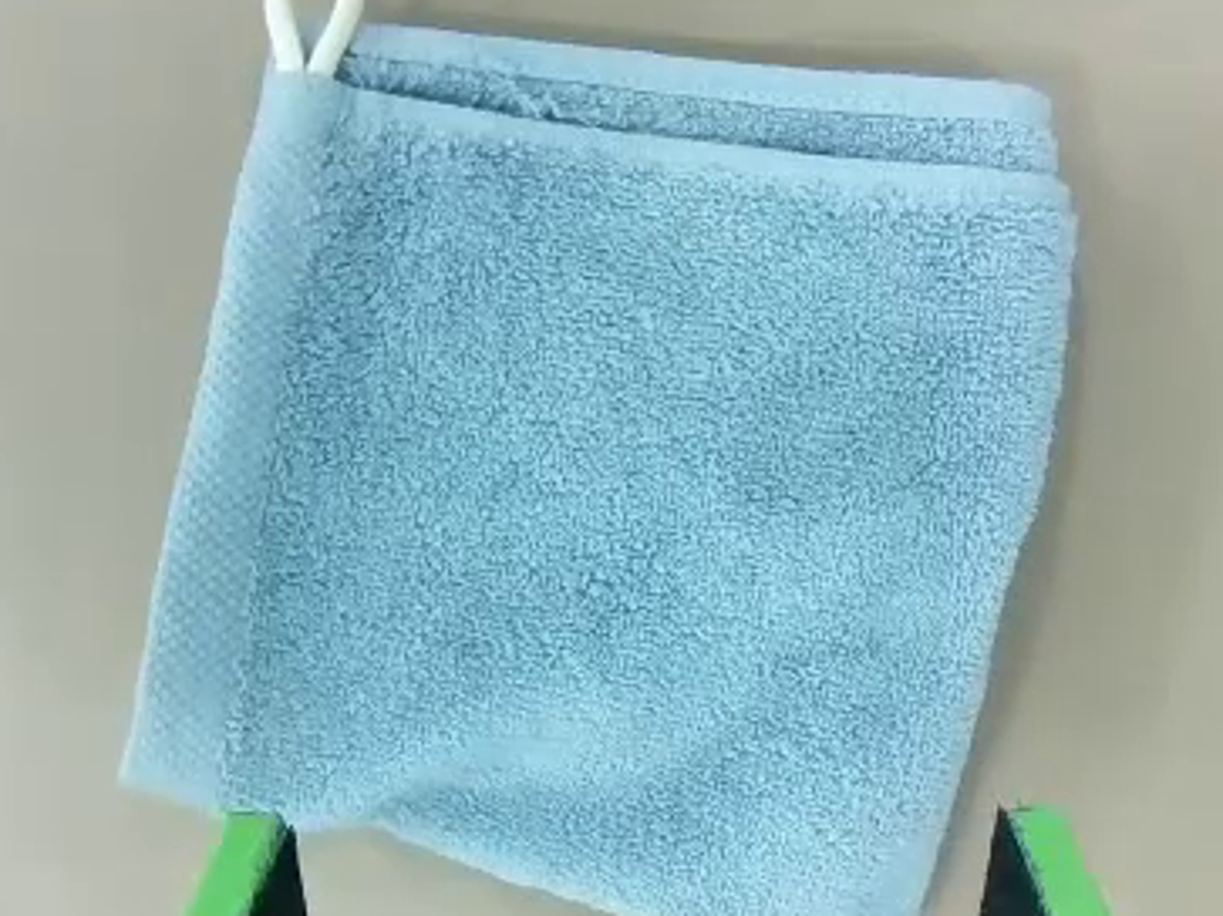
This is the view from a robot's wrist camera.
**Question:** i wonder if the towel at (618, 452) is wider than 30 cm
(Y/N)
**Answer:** N

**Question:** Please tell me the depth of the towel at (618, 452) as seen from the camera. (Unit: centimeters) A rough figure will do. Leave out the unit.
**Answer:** 24

